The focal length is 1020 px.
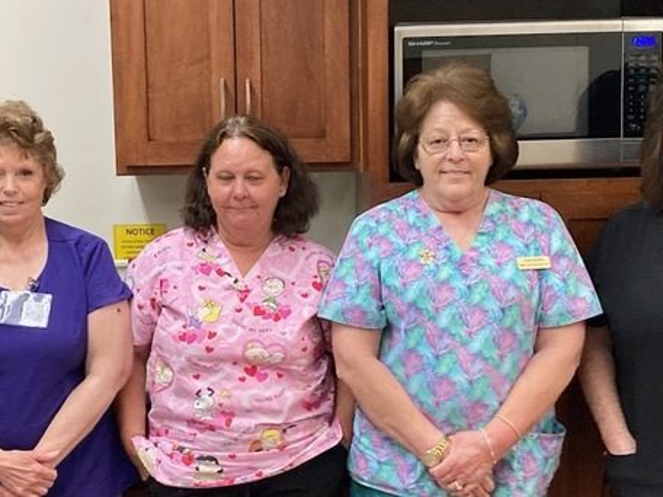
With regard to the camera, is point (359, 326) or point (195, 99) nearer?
point (359, 326)

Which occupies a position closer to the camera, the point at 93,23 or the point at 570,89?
the point at 570,89

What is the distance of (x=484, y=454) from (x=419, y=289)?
0.97ft

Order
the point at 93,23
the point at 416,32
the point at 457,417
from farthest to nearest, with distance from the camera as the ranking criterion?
1. the point at 93,23
2. the point at 416,32
3. the point at 457,417

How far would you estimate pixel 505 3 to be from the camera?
2343mm

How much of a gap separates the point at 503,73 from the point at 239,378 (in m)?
0.85

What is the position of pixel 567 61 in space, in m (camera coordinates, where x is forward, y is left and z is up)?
(2.14, -0.48, 0.38)

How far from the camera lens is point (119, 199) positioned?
106 inches

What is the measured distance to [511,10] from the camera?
2.34m

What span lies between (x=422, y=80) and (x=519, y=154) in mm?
395

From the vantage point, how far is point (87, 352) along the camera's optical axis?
1830 mm

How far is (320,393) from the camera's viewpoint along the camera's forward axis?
6.29 feet

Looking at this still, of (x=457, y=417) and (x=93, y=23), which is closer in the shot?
(x=457, y=417)

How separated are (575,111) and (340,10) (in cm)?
56

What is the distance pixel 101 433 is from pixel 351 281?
56 cm

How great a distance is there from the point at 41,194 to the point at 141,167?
55 cm

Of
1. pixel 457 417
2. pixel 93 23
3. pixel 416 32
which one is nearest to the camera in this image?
pixel 457 417

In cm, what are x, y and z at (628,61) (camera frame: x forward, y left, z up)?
(212, -60, 38)

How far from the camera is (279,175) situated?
6.41 ft

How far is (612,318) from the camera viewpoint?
185 centimetres

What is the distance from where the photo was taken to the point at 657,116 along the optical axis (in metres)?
1.84

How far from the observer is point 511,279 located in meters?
1.76

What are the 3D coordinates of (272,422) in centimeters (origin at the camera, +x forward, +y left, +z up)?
(185, 11, -32)
